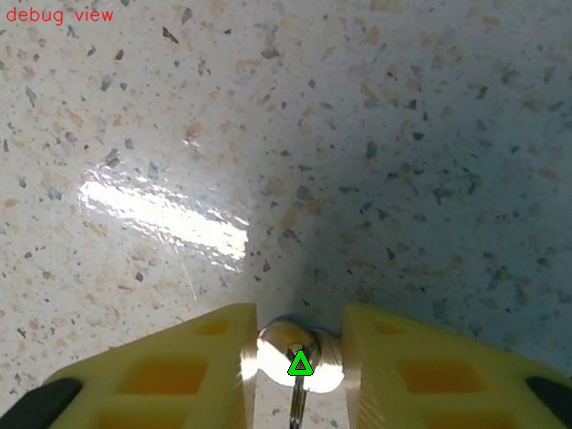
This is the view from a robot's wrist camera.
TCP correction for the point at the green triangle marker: 0 mm to the right, 11 mm down
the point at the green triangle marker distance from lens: 98 mm
